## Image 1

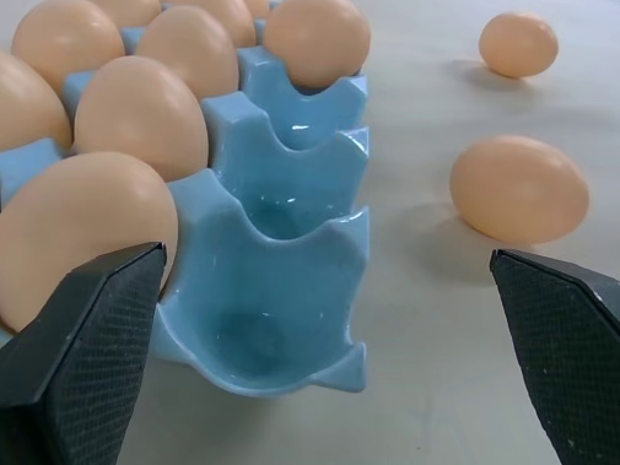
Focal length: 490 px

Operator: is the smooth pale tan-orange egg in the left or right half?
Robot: right
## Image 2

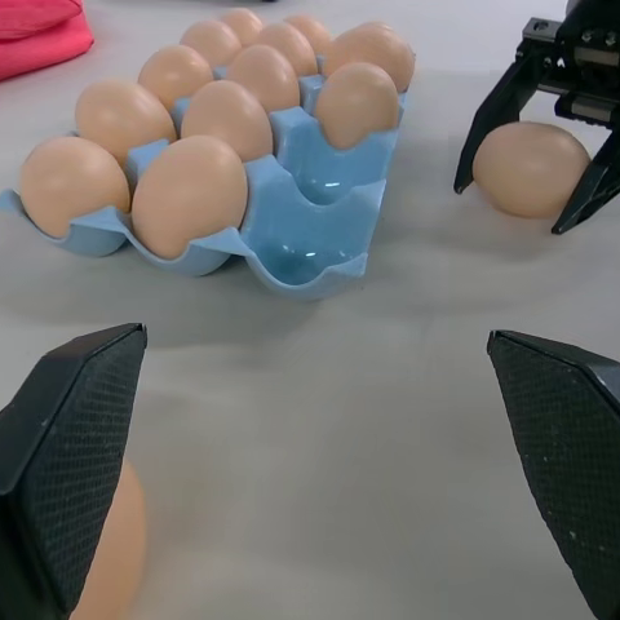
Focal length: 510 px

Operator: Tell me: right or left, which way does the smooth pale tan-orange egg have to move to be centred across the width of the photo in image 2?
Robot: right
